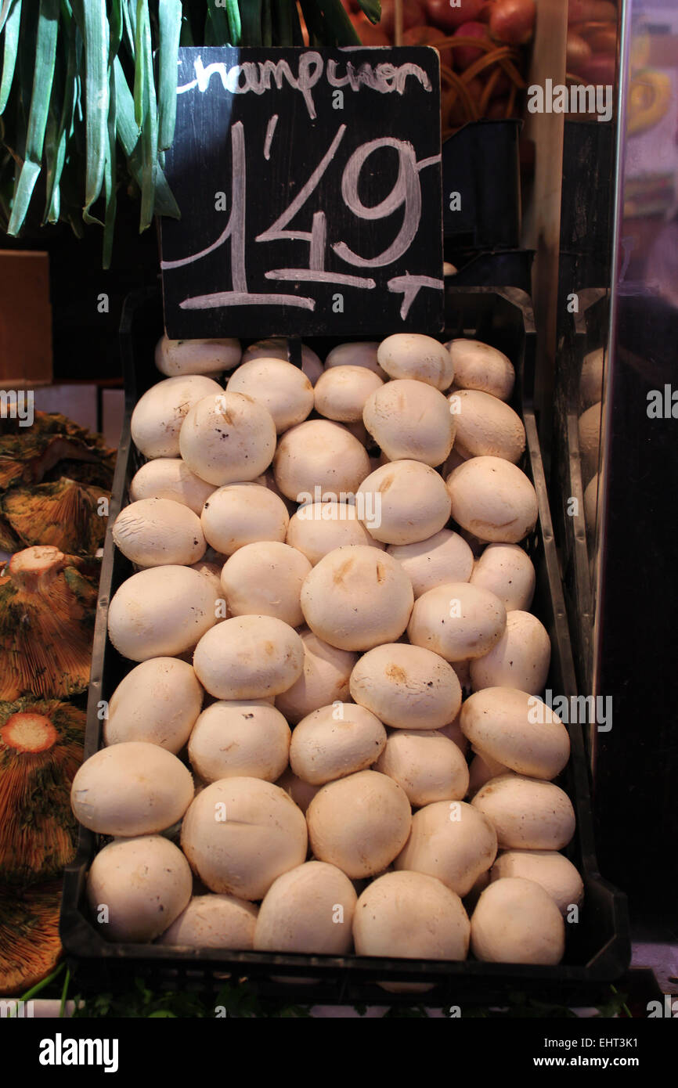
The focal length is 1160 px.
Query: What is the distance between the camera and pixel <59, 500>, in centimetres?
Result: 73.4
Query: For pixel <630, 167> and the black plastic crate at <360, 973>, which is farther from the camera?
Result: pixel <630, 167>
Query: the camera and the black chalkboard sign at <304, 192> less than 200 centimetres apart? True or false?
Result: true
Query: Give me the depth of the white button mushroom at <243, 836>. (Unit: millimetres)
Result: 523
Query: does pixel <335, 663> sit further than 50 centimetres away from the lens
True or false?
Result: true
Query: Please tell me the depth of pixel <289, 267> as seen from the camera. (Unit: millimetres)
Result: 676
